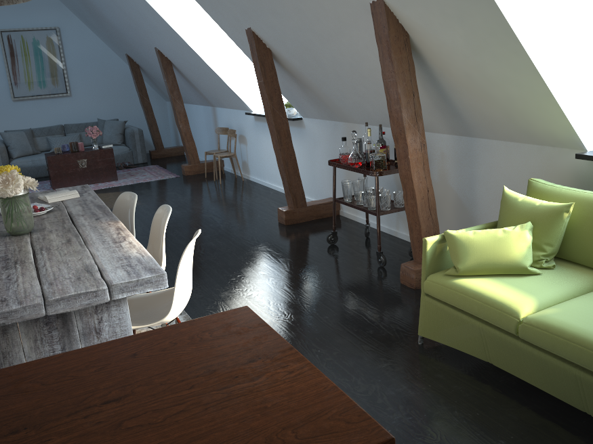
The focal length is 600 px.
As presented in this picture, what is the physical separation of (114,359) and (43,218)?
7.75ft

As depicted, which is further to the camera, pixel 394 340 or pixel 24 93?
pixel 24 93

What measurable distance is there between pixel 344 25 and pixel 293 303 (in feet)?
6.31

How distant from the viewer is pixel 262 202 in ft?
22.9

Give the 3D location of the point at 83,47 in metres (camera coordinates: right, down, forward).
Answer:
(-3.84, -3.15, 10.96)

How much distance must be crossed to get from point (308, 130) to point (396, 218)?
1.72 meters

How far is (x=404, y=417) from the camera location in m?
2.66

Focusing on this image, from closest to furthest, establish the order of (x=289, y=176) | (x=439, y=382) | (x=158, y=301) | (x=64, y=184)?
(x=439, y=382) → (x=158, y=301) → (x=289, y=176) → (x=64, y=184)

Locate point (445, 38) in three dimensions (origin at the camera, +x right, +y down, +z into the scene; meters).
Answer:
(0.85, -1.04, 3.40)

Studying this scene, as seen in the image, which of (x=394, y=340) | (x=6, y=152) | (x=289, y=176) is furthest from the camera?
(x=6, y=152)

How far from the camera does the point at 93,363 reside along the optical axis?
1411 millimetres

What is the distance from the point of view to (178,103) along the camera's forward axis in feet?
28.8

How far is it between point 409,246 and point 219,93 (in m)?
4.30

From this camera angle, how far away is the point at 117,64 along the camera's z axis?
11.3m

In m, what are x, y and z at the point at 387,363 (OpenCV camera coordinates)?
(0.47, 0.74, 3.13)

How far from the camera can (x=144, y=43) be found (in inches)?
349

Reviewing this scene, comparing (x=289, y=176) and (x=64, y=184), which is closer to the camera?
(x=289, y=176)

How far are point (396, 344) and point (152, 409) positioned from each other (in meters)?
2.31

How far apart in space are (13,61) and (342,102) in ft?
24.9

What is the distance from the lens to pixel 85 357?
4.74 feet

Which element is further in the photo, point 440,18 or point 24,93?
point 24,93

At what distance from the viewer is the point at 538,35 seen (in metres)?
3.02

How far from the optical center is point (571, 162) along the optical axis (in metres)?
3.46
